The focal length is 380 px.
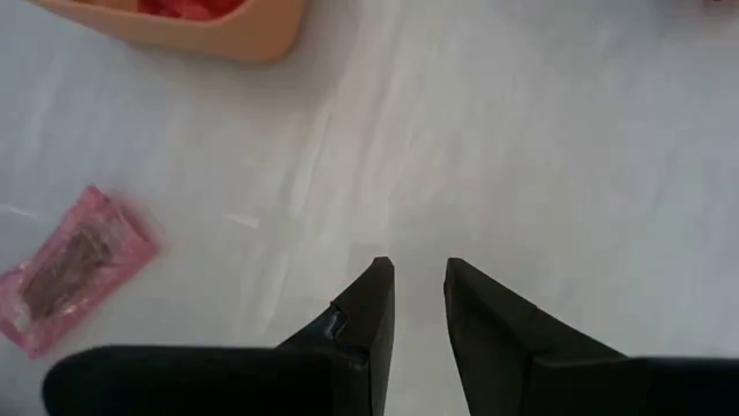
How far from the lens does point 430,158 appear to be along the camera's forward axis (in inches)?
7.92

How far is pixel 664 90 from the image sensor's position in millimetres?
185

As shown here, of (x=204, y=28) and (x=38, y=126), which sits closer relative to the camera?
(x=204, y=28)

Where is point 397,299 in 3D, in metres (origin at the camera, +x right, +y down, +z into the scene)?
(0.013, 0.047, 0.201)

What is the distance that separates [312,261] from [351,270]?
0.023 meters

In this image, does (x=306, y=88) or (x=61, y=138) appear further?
(x=61, y=138)

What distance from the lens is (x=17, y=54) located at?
9.58 inches

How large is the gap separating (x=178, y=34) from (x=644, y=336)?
26.7 centimetres

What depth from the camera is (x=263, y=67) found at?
21.7 cm

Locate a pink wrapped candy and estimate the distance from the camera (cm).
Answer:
(71, 269), 22.7 cm

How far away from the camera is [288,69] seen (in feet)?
0.706

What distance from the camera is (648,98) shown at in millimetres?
186

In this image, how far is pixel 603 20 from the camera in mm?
191

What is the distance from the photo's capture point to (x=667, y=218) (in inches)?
7.20

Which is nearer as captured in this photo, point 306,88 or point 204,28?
point 204,28

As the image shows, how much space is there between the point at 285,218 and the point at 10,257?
0.187 metres

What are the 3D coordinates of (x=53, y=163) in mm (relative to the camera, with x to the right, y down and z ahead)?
(-204, -31, 236)

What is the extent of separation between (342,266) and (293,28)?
0.132 m
